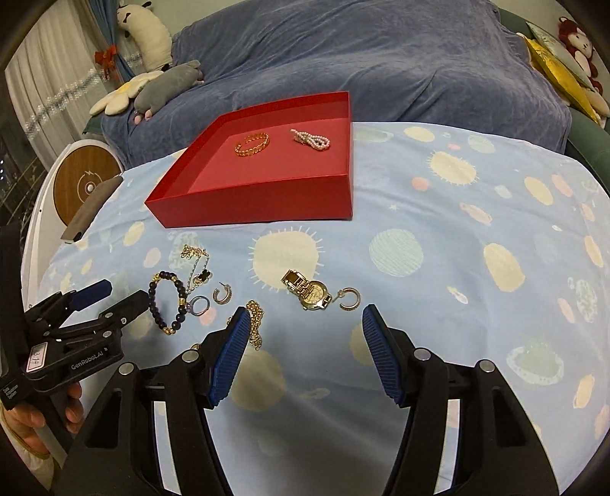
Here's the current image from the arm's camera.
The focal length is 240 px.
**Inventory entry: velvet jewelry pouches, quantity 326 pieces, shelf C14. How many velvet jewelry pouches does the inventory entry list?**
326 pieces

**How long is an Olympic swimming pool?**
50 metres

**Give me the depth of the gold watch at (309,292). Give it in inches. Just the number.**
7.0

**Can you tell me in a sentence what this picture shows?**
Black grippers with blue fingertips are held over a table with a patterned light blue cloth, where pieces of jewelry lie in front of and inside a red box.

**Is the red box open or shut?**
Open

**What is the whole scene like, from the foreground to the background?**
In the foreground, black grippers with blue tips reach over a table covered in a light blue patterned cloth, with a person's hand visible at the left. Jewelry is scattered on the cloth, and a red box holds a couple more pieces. Behind the table is a sofa draped in a greyish-blue cover, with plush toys and cushions around it.

